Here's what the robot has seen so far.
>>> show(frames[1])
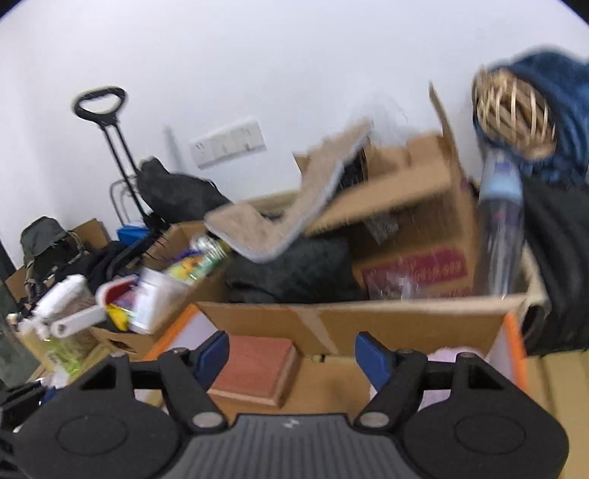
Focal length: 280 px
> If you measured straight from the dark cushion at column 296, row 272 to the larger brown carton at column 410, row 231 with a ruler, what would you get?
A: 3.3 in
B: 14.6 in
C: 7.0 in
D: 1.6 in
C
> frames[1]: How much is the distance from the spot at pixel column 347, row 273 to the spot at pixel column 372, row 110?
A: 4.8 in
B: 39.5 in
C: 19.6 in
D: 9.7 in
C
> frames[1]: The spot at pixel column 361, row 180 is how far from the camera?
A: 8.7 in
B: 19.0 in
B
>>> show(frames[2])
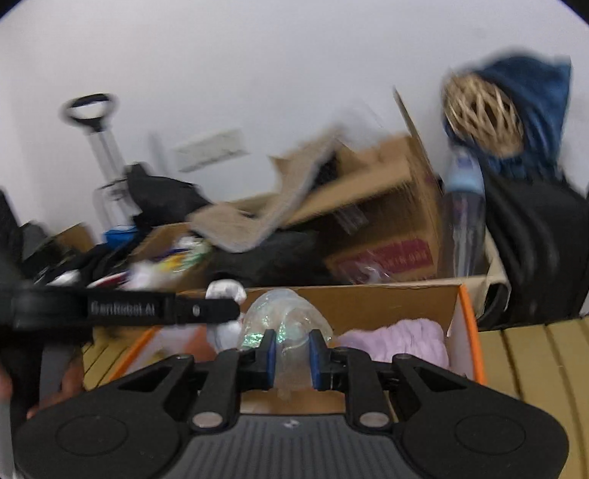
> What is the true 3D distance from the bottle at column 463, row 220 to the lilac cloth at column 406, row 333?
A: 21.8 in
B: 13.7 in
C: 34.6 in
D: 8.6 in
D
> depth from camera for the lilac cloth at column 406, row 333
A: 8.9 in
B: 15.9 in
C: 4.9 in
A
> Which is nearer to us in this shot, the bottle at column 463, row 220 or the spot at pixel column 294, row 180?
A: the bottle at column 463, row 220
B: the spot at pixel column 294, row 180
A
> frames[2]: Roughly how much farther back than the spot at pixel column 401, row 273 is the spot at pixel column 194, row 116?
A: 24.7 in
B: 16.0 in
B
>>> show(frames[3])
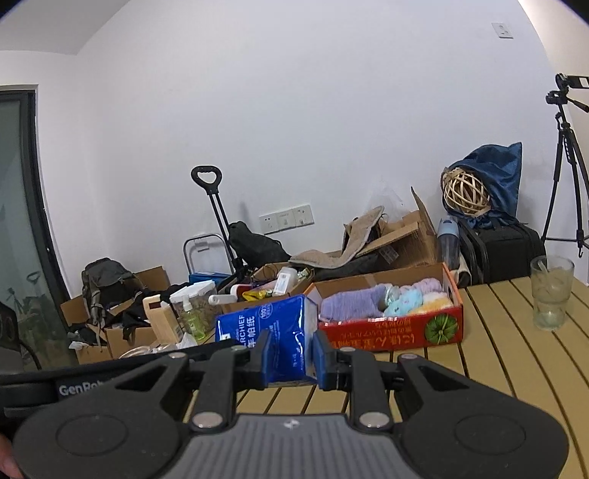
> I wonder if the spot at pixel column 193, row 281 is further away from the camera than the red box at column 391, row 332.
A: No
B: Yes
B
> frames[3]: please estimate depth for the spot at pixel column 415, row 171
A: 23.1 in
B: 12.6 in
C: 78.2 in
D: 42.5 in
D
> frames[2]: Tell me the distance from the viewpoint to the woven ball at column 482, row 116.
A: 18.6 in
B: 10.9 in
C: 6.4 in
A
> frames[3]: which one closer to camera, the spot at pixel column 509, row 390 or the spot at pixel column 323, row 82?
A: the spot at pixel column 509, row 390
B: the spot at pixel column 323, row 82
A
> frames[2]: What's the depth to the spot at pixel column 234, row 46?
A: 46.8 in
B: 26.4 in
B
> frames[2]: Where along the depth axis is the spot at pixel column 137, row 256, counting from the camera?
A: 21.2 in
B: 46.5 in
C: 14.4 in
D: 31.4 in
A
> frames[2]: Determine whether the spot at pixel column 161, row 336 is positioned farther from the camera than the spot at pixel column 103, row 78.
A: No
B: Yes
A
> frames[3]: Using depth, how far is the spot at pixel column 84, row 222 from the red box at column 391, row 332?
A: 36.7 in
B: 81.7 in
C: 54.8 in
B
